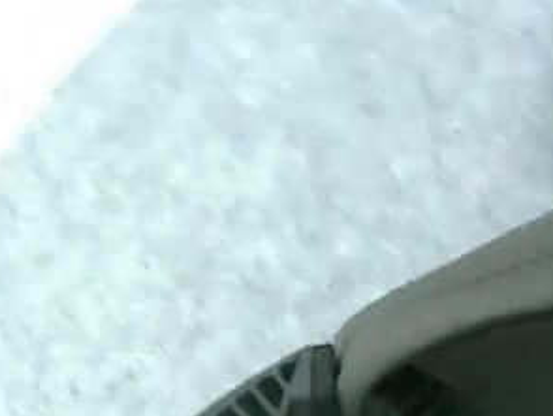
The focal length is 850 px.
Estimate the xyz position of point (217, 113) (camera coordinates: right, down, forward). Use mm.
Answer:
(-23, -37, 343)

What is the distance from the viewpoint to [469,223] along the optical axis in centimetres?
26.3

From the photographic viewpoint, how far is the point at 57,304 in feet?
1.23

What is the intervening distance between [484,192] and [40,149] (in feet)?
0.74

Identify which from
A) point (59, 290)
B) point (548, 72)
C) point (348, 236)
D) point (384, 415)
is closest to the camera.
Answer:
point (384, 415)

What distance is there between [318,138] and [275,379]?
19.4cm

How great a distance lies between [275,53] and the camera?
0.33 meters

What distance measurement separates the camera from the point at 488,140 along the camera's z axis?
0.27 m

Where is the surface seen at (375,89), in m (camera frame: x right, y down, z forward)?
(0.035, -0.042, 0.297)

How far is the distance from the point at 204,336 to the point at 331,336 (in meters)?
0.06

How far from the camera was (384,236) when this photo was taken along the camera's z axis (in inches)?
11.09

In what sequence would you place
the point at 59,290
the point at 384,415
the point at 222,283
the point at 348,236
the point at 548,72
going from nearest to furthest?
the point at 384,415, the point at 548,72, the point at 348,236, the point at 222,283, the point at 59,290

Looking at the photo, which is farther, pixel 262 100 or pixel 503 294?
pixel 262 100

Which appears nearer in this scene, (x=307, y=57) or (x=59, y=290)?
(x=307, y=57)

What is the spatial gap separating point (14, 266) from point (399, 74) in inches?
8.04

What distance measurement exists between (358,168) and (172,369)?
0.346 feet

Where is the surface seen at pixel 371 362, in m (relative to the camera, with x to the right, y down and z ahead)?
(0.013, 0.022, 0.120)

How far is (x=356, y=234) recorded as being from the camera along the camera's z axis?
0.29 metres

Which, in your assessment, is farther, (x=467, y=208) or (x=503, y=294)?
(x=467, y=208)

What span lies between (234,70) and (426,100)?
91mm

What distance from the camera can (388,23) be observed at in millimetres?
300

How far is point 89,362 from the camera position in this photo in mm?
356

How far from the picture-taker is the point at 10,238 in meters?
0.41
